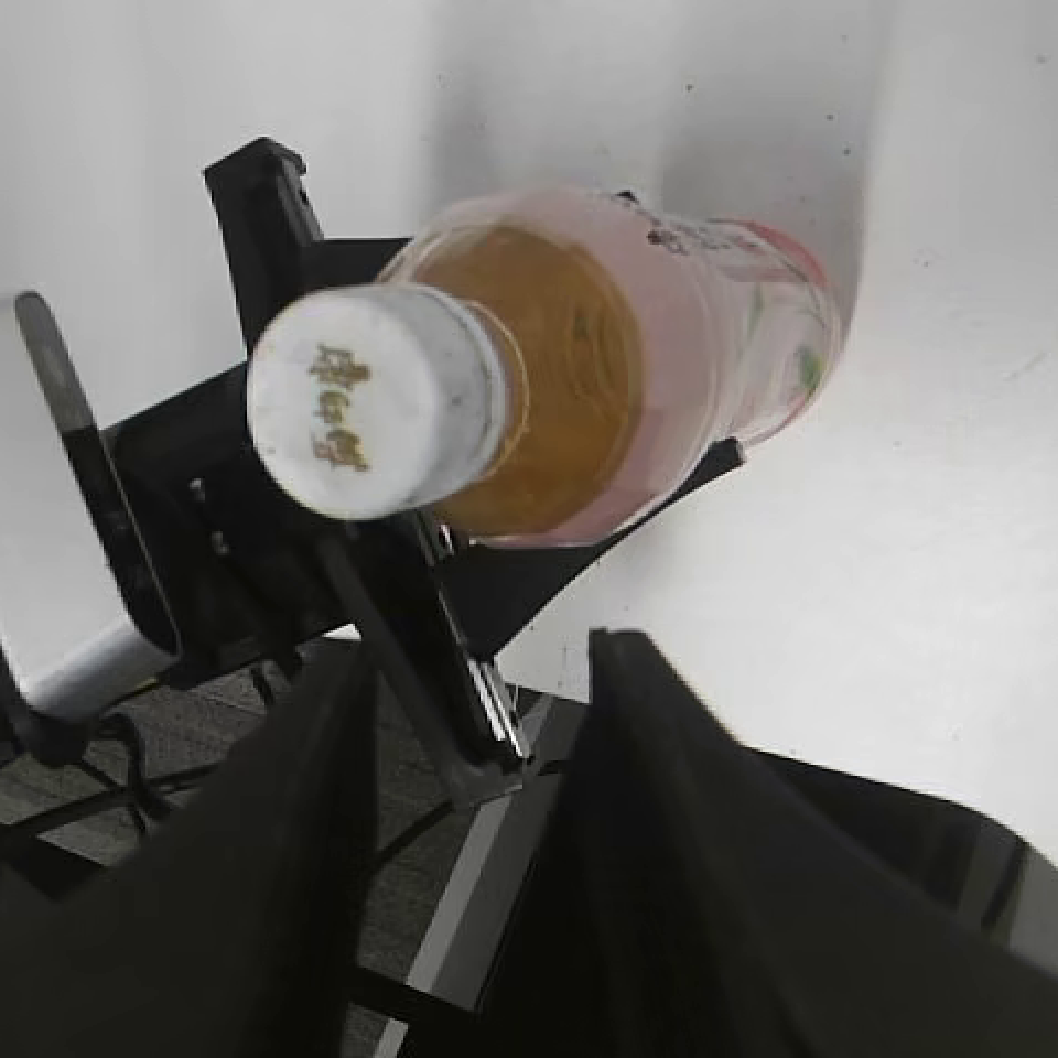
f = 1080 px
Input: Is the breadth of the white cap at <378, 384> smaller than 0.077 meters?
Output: yes
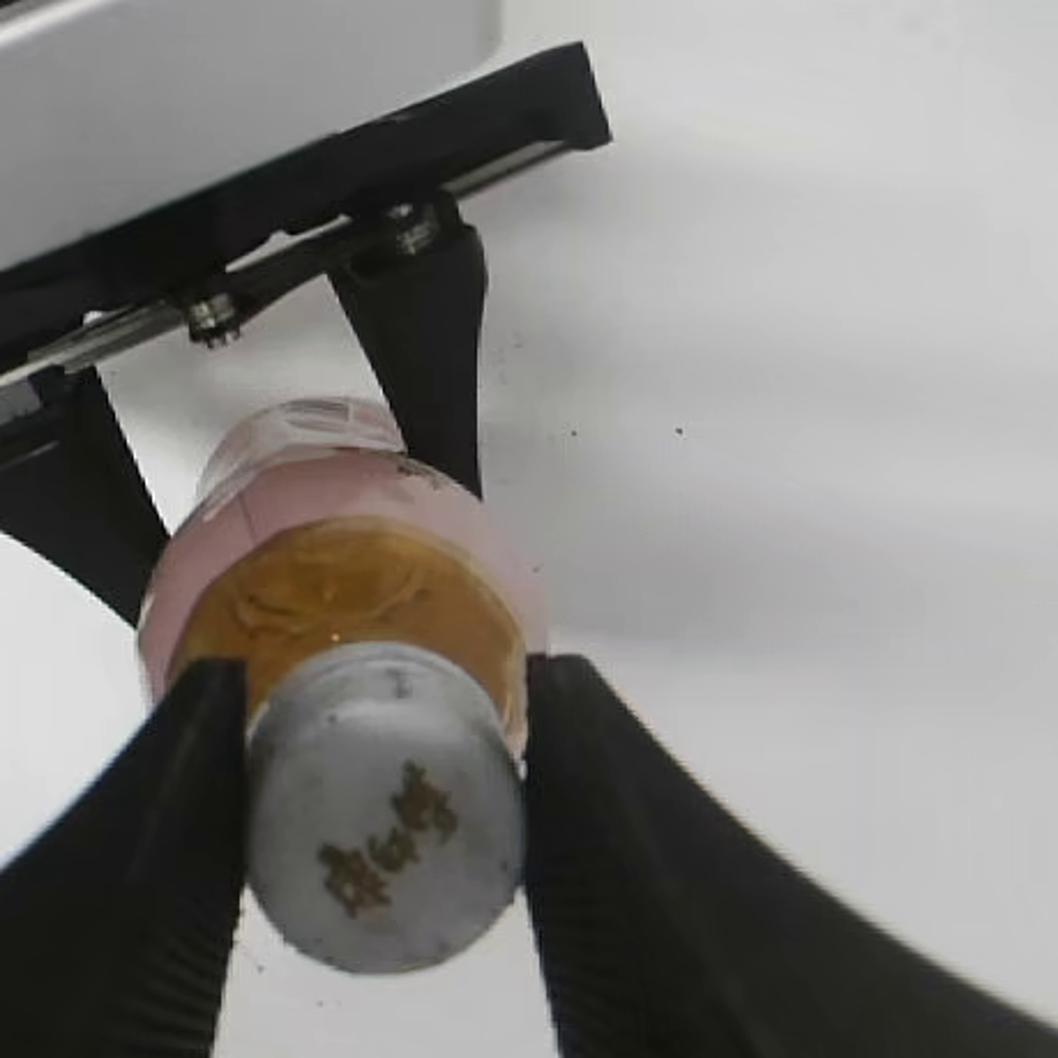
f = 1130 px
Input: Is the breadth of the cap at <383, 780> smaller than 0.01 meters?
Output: no
